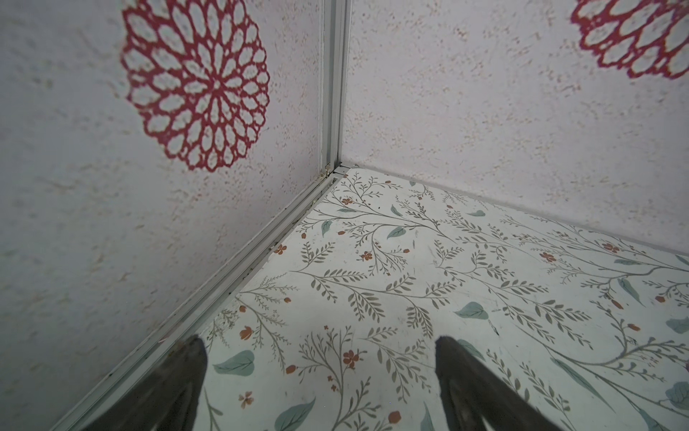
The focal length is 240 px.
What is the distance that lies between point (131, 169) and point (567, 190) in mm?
555

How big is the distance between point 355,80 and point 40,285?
460 millimetres

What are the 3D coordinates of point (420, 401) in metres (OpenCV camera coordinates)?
(0.074, 0.136, 0.186)

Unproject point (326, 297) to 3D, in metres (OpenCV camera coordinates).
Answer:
(0.002, 0.083, 0.252)

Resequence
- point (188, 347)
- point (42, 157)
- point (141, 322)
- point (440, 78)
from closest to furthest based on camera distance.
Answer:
point (188, 347) → point (42, 157) → point (141, 322) → point (440, 78)

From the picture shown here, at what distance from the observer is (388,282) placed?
0.875 feet

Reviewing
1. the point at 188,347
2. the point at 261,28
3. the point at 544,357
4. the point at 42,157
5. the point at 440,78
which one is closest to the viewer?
the point at 188,347

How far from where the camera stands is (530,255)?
298 mm

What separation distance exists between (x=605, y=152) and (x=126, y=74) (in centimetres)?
54.8

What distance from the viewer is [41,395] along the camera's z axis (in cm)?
19.7

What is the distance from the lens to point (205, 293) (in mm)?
311

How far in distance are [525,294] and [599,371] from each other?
0.232 feet

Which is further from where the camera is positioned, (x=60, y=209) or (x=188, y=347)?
(x=60, y=209)

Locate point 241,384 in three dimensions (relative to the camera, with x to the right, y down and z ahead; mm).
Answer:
(-66, 129, 193)

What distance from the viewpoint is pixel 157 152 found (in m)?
0.225

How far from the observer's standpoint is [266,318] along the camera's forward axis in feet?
0.771

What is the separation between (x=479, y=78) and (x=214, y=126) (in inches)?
14.50

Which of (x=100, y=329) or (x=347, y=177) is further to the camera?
(x=347, y=177)

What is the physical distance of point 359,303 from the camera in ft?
0.812

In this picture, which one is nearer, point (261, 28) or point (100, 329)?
point (100, 329)

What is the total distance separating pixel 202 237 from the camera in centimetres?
29.9

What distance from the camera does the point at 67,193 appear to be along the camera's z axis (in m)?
0.177

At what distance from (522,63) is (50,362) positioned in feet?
1.923
